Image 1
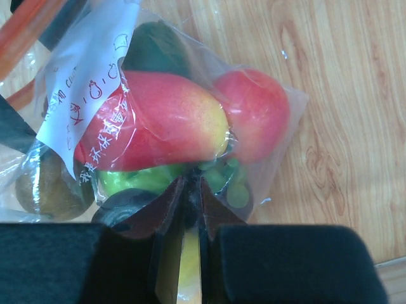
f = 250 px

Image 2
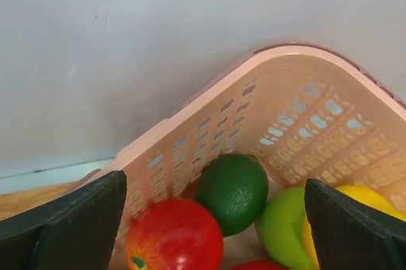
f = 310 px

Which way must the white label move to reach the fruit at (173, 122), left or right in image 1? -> right
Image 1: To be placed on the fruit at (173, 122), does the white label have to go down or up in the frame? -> down
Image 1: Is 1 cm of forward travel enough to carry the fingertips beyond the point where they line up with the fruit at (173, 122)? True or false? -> false
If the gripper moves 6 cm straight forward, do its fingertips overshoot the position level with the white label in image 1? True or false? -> true
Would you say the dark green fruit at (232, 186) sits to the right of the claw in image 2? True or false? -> true
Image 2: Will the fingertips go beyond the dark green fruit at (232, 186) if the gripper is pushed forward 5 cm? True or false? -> false
